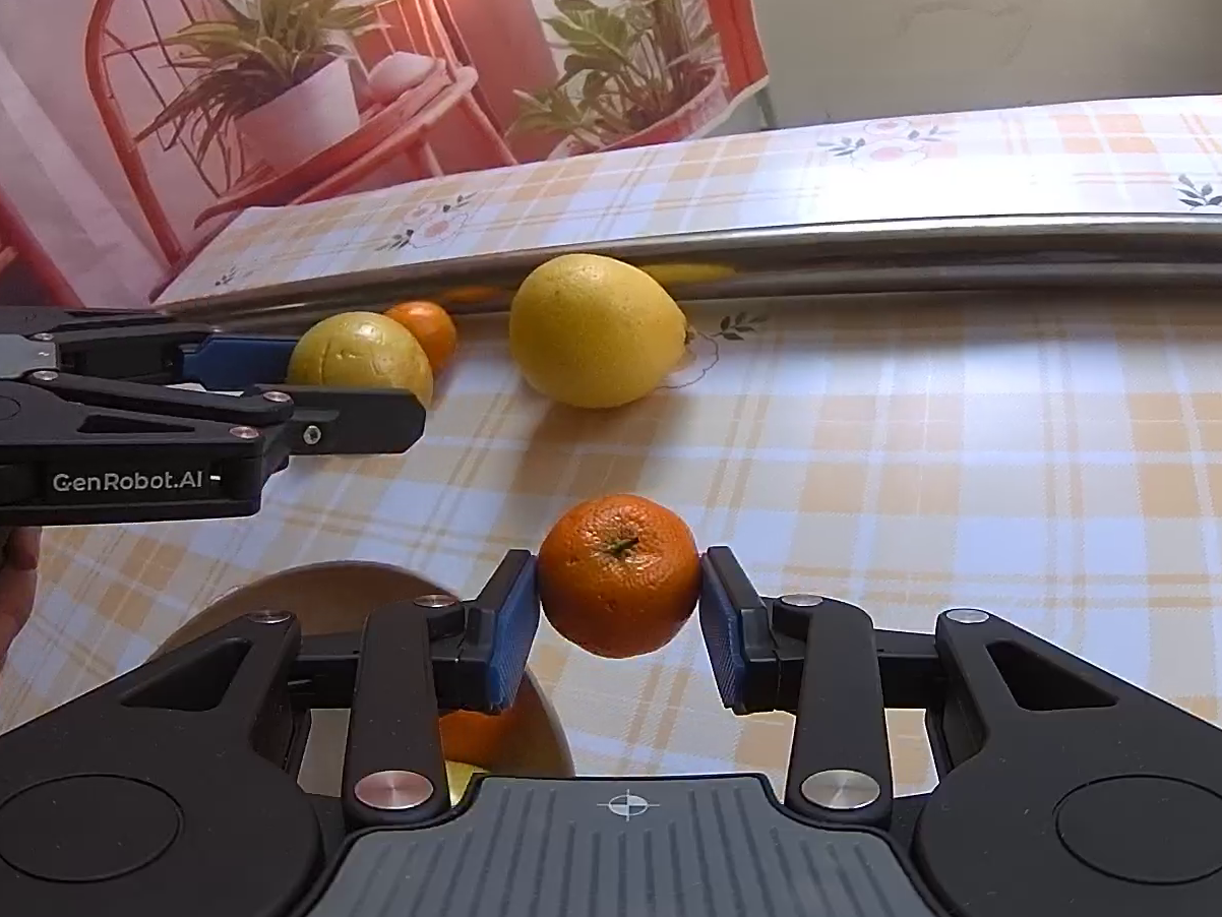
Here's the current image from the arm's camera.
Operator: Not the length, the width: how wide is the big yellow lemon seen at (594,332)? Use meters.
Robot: Roughly 0.061 m.
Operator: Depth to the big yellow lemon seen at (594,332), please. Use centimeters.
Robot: Roughly 25.0 cm.
